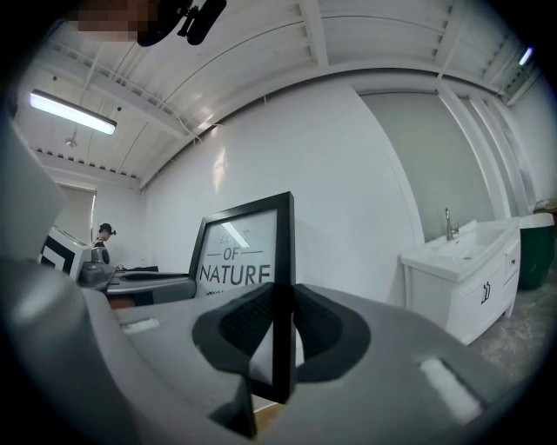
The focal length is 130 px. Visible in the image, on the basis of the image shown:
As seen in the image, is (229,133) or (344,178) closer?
(344,178)

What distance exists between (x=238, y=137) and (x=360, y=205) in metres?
1.386

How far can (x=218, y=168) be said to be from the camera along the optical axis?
1320 millimetres

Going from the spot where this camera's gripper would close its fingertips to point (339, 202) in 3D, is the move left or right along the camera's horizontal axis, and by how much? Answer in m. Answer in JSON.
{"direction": "right", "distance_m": 0.462}

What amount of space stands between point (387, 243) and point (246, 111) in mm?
1980

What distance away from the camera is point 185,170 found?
4.920 ft

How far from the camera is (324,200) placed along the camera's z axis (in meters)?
1.018

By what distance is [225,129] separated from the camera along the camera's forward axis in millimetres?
1346

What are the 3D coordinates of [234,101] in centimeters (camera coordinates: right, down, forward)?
(-63.4, -156.3, 134.6)

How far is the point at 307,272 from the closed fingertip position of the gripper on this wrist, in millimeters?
1010

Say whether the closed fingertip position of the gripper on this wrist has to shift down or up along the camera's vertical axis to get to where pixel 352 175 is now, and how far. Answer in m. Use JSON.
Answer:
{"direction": "up", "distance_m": 0.405}

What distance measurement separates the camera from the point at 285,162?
111.7 cm

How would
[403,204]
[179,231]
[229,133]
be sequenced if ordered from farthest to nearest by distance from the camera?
[179,231]
[229,133]
[403,204]

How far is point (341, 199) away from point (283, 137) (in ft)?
2.570

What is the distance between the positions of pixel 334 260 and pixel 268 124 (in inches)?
56.31

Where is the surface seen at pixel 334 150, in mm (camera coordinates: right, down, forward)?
(447, -579, 1006)

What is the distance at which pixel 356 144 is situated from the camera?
95.8 cm

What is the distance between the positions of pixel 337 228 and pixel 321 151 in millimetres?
661

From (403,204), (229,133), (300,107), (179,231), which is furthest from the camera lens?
(179,231)

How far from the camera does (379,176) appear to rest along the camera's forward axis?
0.901 m

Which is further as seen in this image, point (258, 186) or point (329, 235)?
point (258, 186)

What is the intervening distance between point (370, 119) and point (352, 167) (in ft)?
1.878

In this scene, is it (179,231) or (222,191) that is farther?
(179,231)

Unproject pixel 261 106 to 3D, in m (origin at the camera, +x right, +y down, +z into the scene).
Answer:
(-0.237, -1.288, 1.229)

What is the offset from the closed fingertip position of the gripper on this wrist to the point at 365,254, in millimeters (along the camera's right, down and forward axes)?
(661, 227, 802)

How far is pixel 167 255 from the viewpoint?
153.9 centimetres

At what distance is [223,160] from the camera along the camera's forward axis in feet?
4.300
